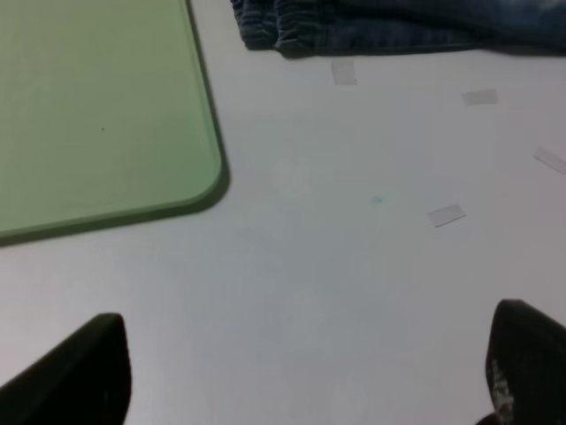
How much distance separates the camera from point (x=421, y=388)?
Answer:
11.8 in
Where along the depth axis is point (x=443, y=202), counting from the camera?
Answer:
14.3 in
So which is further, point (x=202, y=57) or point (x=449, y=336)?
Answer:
point (x=202, y=57)
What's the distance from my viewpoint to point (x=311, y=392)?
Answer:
11.4 in
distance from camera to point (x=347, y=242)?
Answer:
13.3 in
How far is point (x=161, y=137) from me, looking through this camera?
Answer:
14.0 in
